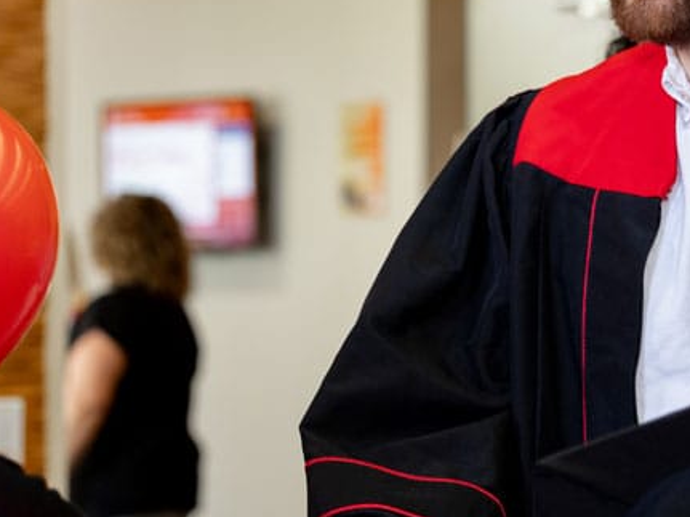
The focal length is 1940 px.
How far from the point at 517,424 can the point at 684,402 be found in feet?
0.67

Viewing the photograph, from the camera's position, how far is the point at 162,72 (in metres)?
8.77

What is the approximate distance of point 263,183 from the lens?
8.28 m

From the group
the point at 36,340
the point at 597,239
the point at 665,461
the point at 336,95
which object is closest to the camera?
the point at 665,461

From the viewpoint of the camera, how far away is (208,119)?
330 inches

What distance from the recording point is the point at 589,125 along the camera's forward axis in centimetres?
232

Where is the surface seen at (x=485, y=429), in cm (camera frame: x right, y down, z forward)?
(16, 20, 224)

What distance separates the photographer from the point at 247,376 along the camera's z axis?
323 inches

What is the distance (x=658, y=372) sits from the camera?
2.18 metres

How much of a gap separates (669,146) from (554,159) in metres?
0.15

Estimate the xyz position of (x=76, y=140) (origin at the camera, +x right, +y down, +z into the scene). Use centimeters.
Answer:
(-126, -56, 912)

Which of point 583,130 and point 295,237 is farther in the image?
point 295,237

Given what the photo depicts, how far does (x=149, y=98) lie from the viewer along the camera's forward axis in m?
8.83

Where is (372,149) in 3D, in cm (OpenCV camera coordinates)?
(11, -43, 769)

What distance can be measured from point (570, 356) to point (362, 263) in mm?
5556

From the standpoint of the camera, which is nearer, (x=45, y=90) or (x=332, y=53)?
(x=45, y=90)

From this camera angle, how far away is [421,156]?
7441 mm

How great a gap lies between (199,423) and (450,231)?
238 inches

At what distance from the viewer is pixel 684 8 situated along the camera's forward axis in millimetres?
2197

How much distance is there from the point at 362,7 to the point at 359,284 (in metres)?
1.11

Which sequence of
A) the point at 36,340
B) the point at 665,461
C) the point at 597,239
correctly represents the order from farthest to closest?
the point at 36,340
the point at 597,239
the point at 665,461

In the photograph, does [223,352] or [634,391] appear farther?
[223,352]

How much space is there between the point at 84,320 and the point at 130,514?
59 cm
